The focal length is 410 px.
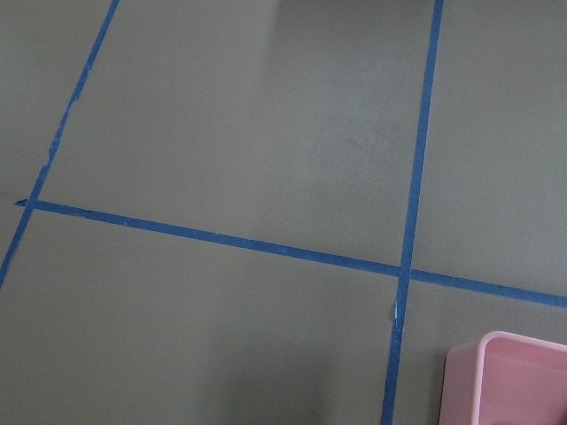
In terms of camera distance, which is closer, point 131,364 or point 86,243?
point 131,364

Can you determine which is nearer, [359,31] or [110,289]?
[110,289]

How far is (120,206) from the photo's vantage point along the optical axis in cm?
43.9

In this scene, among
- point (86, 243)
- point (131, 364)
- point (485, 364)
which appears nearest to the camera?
point (485, 364)

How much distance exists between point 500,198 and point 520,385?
6.82 inches

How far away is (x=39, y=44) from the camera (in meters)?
0.516

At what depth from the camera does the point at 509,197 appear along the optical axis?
0.408 meters

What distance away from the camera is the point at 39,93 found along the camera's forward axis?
0.493 meters

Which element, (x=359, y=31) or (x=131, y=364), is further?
(x=359, y=31)

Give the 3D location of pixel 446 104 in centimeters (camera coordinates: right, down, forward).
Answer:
(17.6, -11.6, 44.5)

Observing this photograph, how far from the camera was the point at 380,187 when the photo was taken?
1.386ft

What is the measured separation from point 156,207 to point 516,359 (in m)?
0.371

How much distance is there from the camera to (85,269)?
16.54 inches

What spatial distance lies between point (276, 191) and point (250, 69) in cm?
15.7

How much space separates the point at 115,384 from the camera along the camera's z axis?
1.254 ft

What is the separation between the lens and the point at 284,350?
1.252ft

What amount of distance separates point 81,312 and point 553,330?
445 millimetres

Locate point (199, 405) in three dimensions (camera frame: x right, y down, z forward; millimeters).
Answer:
(-77, 177, 371)

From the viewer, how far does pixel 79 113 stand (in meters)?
0.479

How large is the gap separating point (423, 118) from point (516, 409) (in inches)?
11.43

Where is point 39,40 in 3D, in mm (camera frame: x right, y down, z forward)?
(-312, -217, 518)

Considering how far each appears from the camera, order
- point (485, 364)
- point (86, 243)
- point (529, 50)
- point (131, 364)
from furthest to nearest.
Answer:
point (529, 50) → point (86, 243) → point (131, 364) → point (485, 364)

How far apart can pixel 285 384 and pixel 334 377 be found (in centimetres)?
4.5
